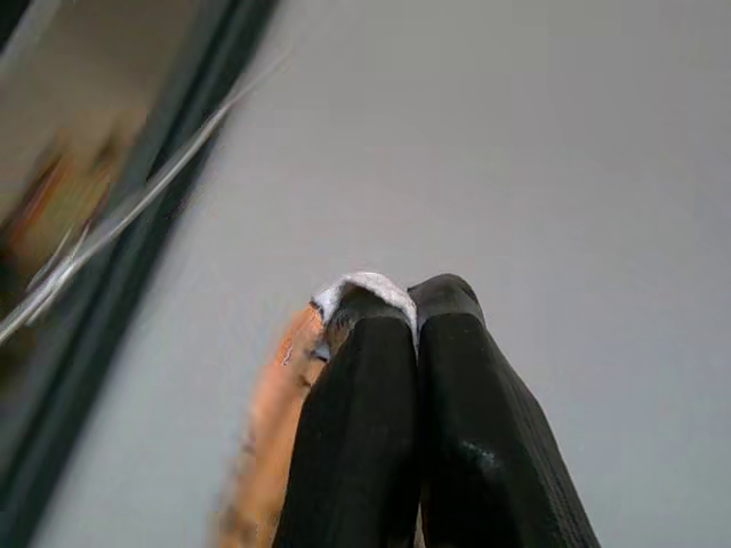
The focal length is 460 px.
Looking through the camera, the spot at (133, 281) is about 0.600 m away.
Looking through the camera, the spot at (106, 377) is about 0.585 m away.
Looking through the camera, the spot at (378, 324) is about 0.075 m away.
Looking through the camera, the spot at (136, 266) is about 0.606 m away.
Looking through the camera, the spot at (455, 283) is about 0.092 m away.
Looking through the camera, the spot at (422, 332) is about 0.077 m away.
